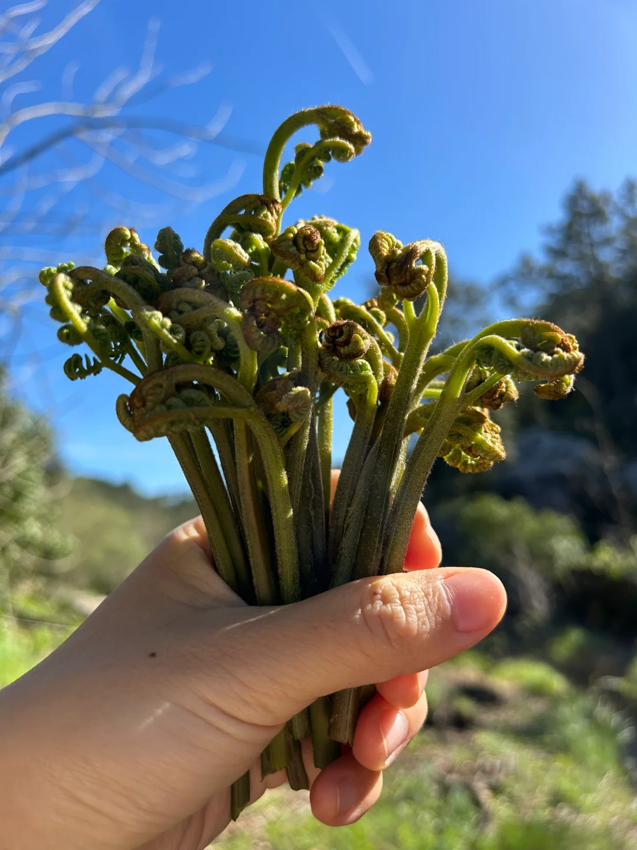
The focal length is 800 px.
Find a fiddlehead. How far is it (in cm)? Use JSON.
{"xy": [180, 401], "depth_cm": 19.4}
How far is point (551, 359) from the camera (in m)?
0.197
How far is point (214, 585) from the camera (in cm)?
24.8
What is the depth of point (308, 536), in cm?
24.0
